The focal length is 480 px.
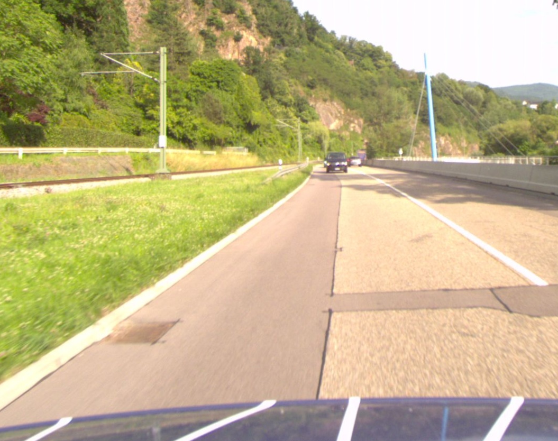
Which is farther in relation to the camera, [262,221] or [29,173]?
[29,173]

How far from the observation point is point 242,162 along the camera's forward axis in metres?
65.5

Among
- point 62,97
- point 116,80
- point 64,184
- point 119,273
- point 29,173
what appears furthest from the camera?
point 116,80

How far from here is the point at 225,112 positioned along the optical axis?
2836 inches

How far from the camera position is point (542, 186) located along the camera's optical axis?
46.9ft

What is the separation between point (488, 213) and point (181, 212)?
26.3ft

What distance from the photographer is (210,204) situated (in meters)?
15.2

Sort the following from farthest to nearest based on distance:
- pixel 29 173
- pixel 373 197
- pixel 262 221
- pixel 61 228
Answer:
pixel 29 173
pixel 373 197
pixel 262 221
pixel 61 228

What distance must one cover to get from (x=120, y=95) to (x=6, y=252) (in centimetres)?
5581

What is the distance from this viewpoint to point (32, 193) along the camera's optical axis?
2089 cm

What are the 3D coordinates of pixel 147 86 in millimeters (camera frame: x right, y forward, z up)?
(-16809, 65484, 17831)

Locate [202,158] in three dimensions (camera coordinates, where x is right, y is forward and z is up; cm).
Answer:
(-778, 5351, 690)

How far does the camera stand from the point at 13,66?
92.9 feet

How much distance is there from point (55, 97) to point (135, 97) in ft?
51.3

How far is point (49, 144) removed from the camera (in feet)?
120

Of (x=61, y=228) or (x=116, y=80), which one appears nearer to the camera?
(x=61, y=228)

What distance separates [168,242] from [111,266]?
1.70 m

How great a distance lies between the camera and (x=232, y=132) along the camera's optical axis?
2937 inches

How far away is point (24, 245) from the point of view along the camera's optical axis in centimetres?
873

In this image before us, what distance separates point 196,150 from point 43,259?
47614 millimetres

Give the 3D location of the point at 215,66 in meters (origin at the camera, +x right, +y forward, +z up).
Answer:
(-9.89, 78.08, 25.04)

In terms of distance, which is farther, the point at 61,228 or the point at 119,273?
the point at 61,228

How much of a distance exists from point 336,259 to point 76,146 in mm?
36791
